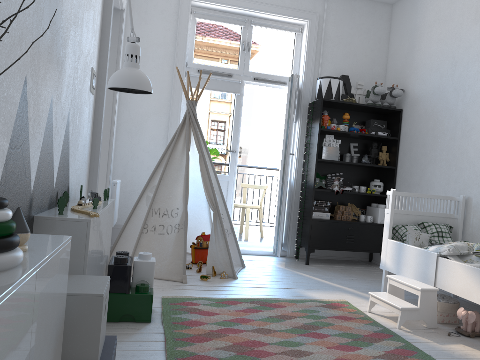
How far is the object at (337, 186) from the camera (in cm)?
421.0
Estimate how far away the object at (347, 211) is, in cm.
449.0
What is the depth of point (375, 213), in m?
4.411
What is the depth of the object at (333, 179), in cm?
448.9
